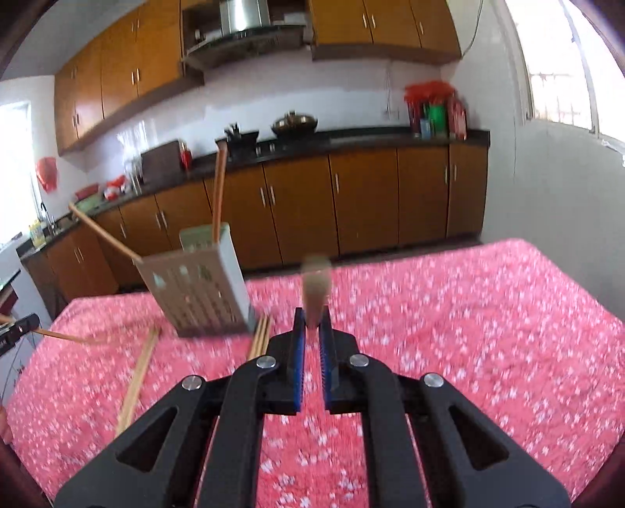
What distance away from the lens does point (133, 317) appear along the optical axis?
0.364 meters

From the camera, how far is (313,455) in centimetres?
16.3

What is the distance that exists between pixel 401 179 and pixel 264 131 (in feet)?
3.623

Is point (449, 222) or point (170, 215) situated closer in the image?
point (170, 215)

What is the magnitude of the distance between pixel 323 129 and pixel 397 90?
73.3 centimetres

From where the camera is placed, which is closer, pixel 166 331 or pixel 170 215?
pixel 166 331

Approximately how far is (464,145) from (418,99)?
1.797 feet

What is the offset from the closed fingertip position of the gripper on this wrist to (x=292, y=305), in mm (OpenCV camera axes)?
(-31, 42, 232)

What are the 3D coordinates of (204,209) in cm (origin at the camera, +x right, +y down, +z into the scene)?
(-67.1, -28.0, 138.4)

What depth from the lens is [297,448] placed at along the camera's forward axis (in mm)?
171

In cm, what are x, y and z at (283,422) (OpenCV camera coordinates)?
(-2.9, 16.8, 19.8)

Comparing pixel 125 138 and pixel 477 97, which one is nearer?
pixel 477 97

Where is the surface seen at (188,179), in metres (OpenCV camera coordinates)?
(-0.755, -0.455, 1.288)

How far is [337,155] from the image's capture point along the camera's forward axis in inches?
50.92

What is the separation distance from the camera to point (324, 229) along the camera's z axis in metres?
1.512

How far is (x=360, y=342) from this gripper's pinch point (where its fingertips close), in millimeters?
179

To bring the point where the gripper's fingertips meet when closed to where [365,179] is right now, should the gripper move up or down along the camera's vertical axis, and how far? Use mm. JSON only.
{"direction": "up", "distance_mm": 478}

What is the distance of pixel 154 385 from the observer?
234 mm

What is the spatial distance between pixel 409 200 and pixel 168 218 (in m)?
1.588

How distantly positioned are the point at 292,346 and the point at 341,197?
4.564 feet

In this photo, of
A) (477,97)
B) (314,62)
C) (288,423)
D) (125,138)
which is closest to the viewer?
(288,423)

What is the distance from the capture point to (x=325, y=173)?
4.394ft

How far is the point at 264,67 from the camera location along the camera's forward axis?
1.446 m

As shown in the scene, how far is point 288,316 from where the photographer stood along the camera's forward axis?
13.45 inches

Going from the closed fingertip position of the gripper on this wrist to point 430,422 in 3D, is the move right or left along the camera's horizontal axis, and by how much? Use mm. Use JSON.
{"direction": "right", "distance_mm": 30}

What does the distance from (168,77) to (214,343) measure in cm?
178.1

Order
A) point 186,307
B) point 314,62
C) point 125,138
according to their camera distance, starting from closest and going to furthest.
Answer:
point 186,307
point 314,62
point 125,138
